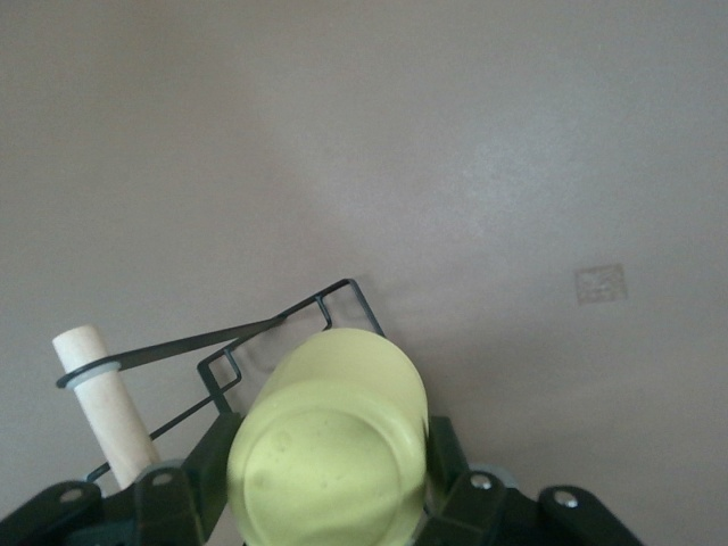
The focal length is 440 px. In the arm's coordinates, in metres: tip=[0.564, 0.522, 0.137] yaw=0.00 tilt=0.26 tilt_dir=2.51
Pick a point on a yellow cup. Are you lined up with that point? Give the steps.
Yellow cup: pixel (327, 469)
Spot straight below the gripper: (337, 435)
Offset right in the picture ≈ 0.008 m, ignoring height (the point only appears left of the landing spot because of the viewpoint)
Offset up in the picture ≈ 0.005 m, ignoring height (the point only appears below the landing spot because of the viewpoint)
Picture right, in the arm's axes = (cos(yaw), sin(yaw)) = (cos(0.00), sin(0.00)) = (1.000, 0.000)
Picture up, in the arm's axes = (-sin(yaw), cos(yaw)) = (0.000, 1.000)
Move = offset right * picture right + offset up * picture up = 0.008 * (1.000, 0.000) + 0.005 * (0.000, 1.000) = (0.008, 0.005) m
Goal = tip + move = (0.564, 0.522) + (0.008, 0.005) = (0.572, 0.527) m
Distance to move = sqrt(0.008^2 + 0.005^2) = 0.009 m
Lined up (within 0.02 m)? 0.009 < 0.02, so yes
